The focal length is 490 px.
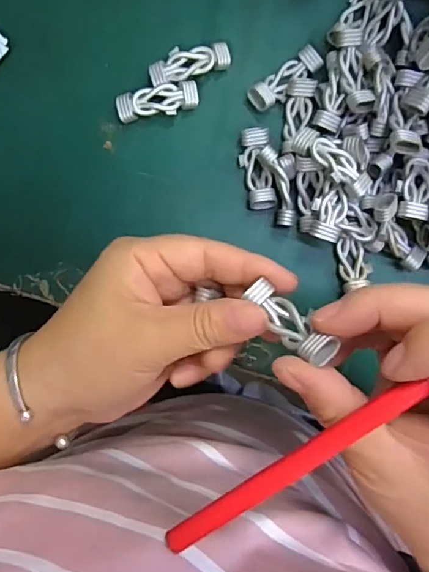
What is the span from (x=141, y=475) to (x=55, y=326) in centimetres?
8.9

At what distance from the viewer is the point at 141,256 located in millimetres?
216

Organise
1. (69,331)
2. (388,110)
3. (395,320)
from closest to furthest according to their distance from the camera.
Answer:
(395,320) → (69,331) → (388,110)

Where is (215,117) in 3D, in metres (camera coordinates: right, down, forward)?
(0.000, -0.098, 0.281)

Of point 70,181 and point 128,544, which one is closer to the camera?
point 128,544

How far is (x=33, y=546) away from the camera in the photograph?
0.172m

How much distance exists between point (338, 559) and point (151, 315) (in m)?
0.147

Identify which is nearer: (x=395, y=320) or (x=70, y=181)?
(x=395, y=320)

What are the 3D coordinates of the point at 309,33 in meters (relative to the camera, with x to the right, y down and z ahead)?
(0.054, -0.146, 0.281)

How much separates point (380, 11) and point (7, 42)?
0.694 ft

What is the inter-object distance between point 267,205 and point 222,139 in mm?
47

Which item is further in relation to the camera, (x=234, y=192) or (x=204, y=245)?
(x=234, y=192)

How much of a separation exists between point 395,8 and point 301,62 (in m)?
0.054

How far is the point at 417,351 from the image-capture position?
0.550ft

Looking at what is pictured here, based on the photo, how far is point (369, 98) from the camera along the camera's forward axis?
0.261m

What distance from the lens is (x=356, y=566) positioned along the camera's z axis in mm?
239

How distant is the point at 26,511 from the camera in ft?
0.611

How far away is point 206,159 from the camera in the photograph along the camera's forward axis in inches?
11.11

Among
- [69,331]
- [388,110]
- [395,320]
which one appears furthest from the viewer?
[388,110]

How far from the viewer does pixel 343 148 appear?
0.260m

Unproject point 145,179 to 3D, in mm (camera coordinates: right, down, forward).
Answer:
(-41, -63, 283)

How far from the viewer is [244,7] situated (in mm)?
282

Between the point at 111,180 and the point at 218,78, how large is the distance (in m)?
0.086
